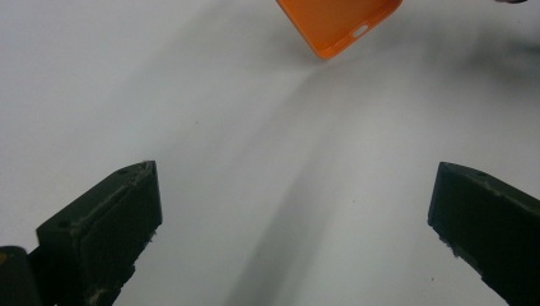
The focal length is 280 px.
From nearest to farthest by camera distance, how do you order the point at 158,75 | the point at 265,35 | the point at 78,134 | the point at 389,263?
the point at 389,263, the point at 78,134, the point at 158,75, the point at 265,35

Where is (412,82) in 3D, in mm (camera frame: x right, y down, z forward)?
(124, -62, 240)

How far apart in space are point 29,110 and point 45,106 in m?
0.010

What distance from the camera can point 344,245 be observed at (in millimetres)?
176

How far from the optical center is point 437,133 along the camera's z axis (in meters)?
0.219

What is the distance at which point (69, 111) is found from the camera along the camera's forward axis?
20.3 centimetres

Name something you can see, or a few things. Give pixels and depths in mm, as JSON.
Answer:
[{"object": "orange case", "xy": [338, 22], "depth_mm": 203}]

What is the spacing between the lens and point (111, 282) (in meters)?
0.064

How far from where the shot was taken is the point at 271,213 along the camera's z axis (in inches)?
7.13

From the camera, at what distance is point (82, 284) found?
2.21 inches

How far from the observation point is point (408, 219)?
0.186 metres

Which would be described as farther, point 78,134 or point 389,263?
point 78,134

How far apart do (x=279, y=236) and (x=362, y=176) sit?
7.3cm

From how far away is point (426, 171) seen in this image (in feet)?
0.667

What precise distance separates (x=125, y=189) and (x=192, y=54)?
0.191 meters

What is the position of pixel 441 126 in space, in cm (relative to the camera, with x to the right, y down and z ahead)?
(13.8, -2.1, 22.2)

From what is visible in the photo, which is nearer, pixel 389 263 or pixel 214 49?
pixel 389 263

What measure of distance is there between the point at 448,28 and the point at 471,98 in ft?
0.279
